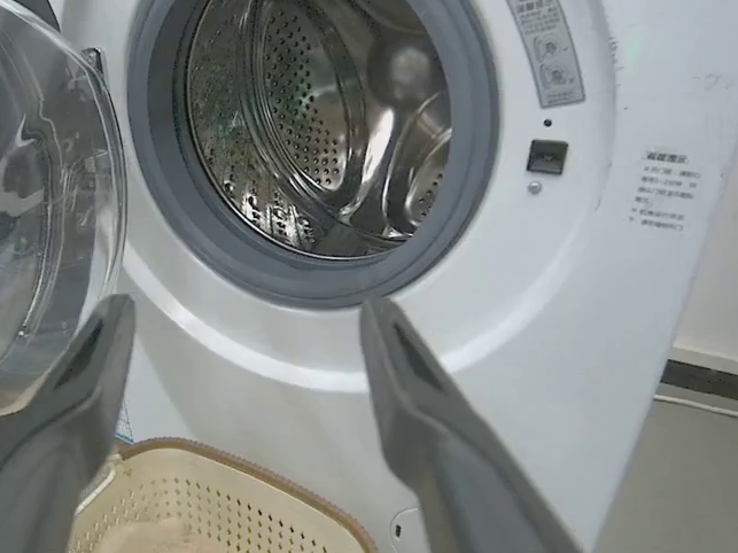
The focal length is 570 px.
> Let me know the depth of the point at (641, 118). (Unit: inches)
14.5 in
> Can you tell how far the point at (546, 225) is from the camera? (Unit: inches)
17.0 in
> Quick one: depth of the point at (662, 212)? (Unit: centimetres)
38.6 cm
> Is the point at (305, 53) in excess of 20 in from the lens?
yes
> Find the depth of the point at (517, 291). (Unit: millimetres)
458 mm
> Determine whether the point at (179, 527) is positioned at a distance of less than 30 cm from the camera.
no
